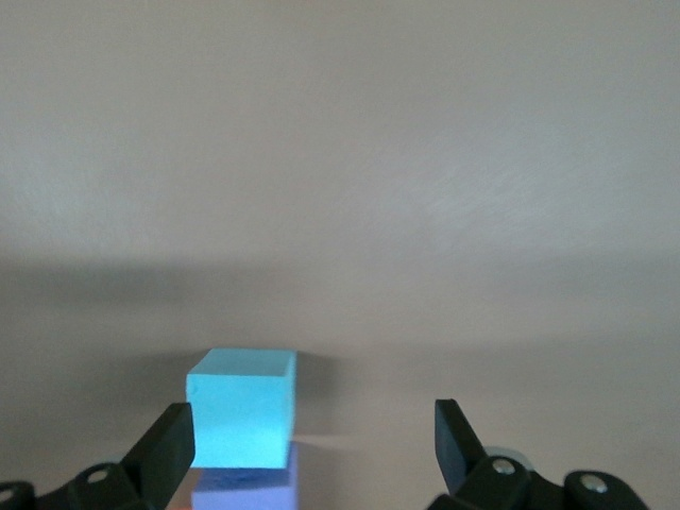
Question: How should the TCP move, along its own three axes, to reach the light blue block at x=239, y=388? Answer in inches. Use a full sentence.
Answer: The fingertips will meet the light blue block at x=239, y=388 after a gripper-frame move of 2.0 inches to the left, 1.1 inches down and 3.1 inches forward.

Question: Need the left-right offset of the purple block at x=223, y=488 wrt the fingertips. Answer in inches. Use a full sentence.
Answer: The TCP must translate sideways to align with the purple block at x=223, y=488, by 2.5 inches to the left.

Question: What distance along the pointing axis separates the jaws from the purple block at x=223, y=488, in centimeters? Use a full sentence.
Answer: The along-axis distance from the fingertips to the purple block at x=223, y=488 works out to 8.1 centimeters.

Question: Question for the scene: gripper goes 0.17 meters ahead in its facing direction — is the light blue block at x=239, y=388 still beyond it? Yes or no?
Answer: no

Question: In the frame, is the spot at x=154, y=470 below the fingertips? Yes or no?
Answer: Yes.

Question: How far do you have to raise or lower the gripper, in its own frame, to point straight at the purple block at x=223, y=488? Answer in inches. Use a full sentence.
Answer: In gripper coordinates, the vertical correction needed to align with the purple block at x=223, y=488 is 3.7 inches down.

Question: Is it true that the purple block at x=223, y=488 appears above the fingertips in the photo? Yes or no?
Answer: No.

